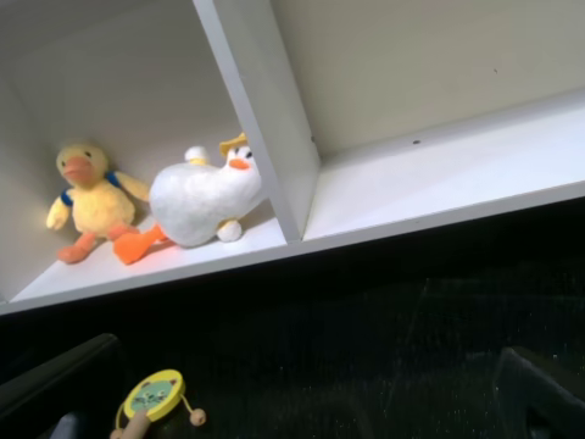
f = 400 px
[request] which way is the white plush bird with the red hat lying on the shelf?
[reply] the white plush bird's hat is actually yellow, not red, and its head is toward the shelf divider on the right.
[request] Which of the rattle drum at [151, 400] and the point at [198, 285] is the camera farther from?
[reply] point at [198, 285]
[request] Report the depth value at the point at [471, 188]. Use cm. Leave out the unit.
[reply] 32.4
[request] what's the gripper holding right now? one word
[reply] nothing
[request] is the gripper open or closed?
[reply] it's wide open
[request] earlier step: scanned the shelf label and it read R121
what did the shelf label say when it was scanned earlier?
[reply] the shelf label read R121.
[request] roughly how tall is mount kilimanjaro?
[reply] about 5,895 metres
